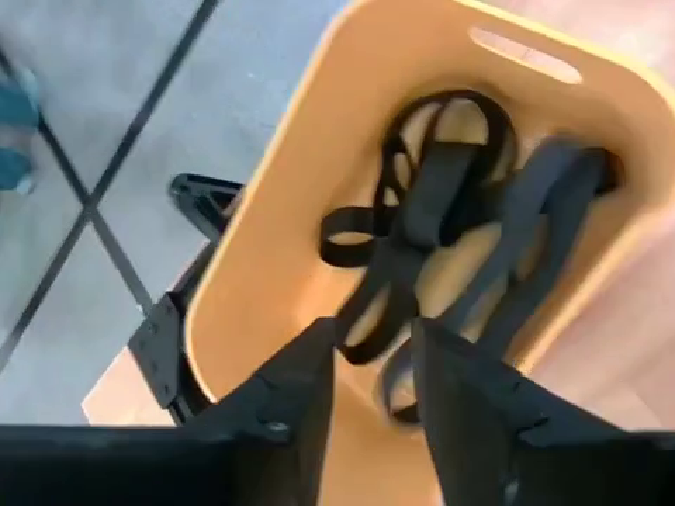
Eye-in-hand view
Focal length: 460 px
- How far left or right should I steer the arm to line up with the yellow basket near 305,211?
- Approximately 2.6 centimeters left.
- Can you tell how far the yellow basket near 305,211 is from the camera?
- It's roughly 23.0 centimeters from the lens.
